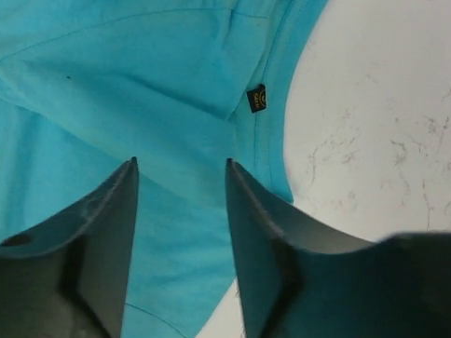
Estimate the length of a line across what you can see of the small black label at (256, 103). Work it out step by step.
Actual size ≈ 1.6 cm
Edge pixels: (256, 89), (257, 111)
Size in the image = √((257 − 256)² + (111 − 89)²) = 22 px
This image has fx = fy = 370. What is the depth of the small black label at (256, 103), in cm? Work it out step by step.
Depth = focal length × actual size ÷ size in the image = 370 × 1.6 ÷ 22 = 26.9 cm
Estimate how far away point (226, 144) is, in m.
0.26
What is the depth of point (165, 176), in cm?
25.2
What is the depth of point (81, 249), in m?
0.07
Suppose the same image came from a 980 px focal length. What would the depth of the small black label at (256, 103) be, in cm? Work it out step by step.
Depth = focal length × actual size ÷ size in the image = 980 × 1.6 ÷ 22 = 71.3 cm
